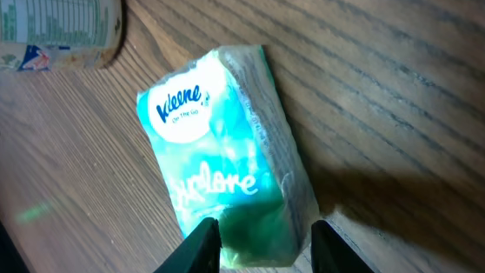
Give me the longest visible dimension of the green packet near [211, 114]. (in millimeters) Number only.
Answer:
71
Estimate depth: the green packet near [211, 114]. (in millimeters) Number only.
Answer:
88
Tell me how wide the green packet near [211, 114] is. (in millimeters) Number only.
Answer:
49
